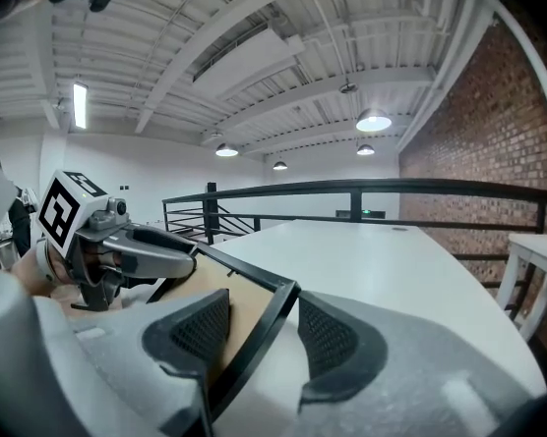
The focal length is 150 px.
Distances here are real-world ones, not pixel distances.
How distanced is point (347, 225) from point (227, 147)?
121.26 inches

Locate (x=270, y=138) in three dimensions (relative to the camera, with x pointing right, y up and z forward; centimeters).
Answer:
(-9.0, 263.9, 455.5)

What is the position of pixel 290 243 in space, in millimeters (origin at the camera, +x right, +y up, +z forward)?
(51, -73, 434)

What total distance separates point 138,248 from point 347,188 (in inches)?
34.48

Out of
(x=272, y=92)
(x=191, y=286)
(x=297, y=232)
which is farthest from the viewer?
(x=272, y=92)

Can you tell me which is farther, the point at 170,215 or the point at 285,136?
the point at 285,136

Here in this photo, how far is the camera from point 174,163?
3.251 metres

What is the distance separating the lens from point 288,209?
227.75 inches

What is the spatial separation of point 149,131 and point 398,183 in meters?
4.558

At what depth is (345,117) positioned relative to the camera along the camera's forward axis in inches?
133.26

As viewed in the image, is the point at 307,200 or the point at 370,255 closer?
the point at 370,255

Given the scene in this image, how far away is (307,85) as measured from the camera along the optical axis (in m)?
2.154

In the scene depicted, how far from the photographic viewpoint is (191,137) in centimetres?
348.9

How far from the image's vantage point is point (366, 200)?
5001 mm

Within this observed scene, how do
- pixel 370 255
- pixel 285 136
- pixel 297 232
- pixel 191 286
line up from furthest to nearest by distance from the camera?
pixel 285 136
pixel 297 232
pixel 370 255
pixel 191 286

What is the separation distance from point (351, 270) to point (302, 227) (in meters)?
0.398

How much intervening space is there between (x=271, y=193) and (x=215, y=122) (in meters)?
3.544

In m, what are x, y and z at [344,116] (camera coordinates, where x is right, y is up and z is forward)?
(1.954, 2.726, 3.336)

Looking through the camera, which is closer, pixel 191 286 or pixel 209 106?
pixel 191 286

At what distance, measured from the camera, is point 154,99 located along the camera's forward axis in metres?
1.650

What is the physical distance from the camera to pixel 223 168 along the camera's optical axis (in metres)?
4.477

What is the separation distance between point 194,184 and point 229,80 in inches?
113.49

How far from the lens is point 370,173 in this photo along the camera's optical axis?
4.739 meters
